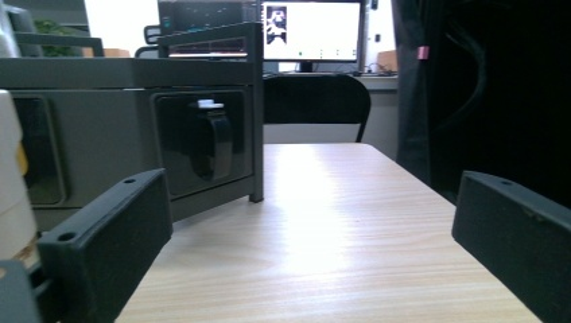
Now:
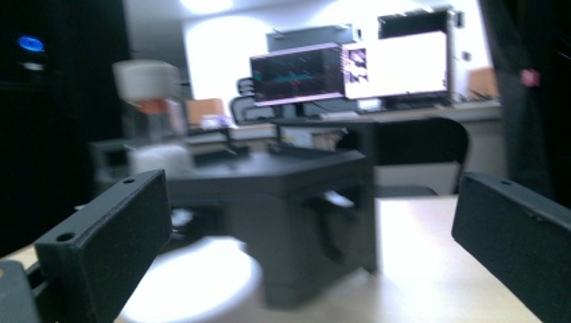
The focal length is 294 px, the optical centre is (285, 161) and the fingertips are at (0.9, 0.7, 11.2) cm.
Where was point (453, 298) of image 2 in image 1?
[339, 218]
